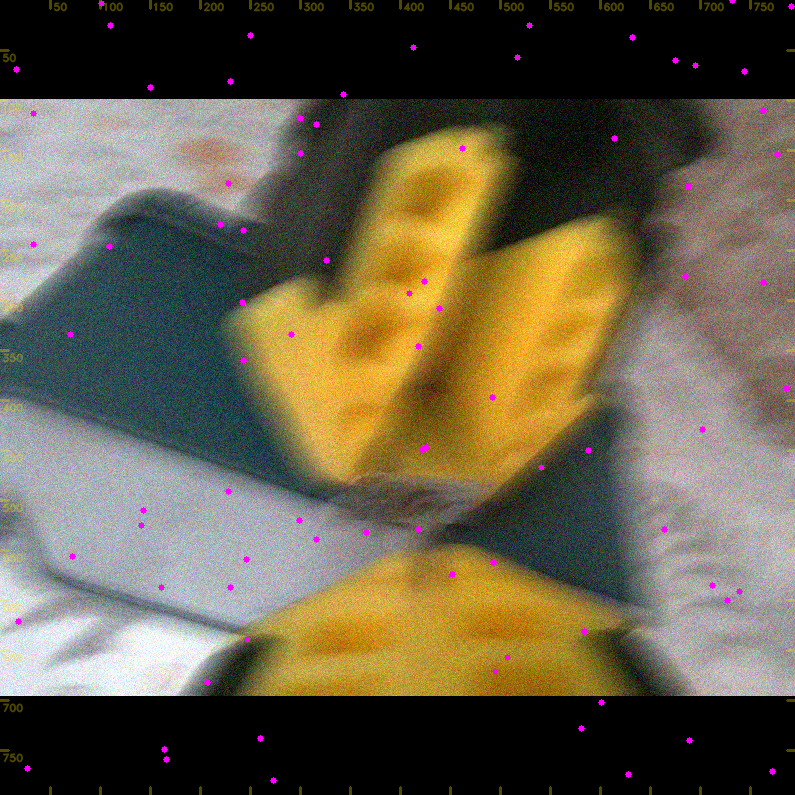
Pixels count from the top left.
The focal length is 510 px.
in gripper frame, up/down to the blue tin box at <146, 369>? up: 26mm
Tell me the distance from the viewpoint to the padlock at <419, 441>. 104mm
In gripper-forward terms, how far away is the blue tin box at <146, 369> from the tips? 35mm
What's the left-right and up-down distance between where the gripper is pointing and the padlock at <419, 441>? left: 2mm / up: 17mm
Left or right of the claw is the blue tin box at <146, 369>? left
